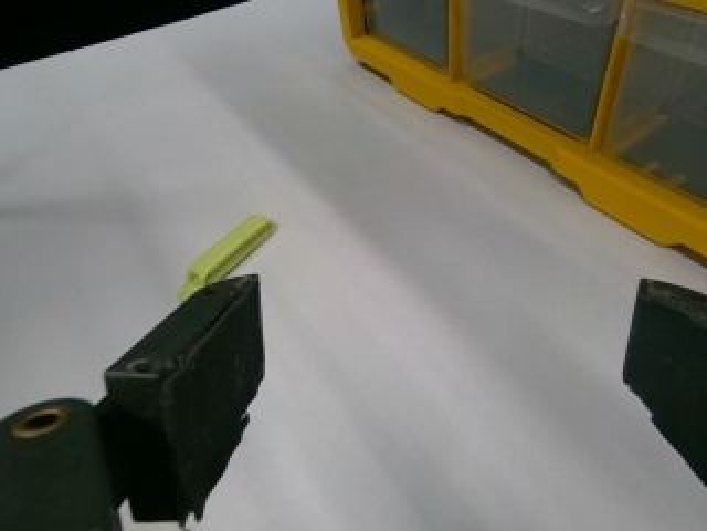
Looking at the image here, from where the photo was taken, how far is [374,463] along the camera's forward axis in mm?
184

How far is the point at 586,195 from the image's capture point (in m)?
0.262

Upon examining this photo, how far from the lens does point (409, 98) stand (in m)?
0.376

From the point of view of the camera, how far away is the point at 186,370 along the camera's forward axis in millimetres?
70

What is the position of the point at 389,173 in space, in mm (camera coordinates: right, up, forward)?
(24, 60, 313)

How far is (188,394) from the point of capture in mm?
70

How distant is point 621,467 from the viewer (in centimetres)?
16.6

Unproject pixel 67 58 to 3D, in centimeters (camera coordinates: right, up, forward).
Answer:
(-29.7, 21.6, 52.7)

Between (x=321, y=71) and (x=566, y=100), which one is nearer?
(x=566, y=100)

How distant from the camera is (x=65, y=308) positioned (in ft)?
0.897

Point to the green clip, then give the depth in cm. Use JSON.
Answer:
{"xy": [226, 257], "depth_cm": 26.5}

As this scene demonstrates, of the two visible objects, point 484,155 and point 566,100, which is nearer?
point 566,100

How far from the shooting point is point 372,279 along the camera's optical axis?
0.251 metres

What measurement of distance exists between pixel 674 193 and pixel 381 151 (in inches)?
7.14

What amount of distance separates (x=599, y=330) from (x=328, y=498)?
13.5cm

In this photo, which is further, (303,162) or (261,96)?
(261,96)

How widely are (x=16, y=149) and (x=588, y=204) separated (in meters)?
0.430

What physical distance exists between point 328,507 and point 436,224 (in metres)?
0.158
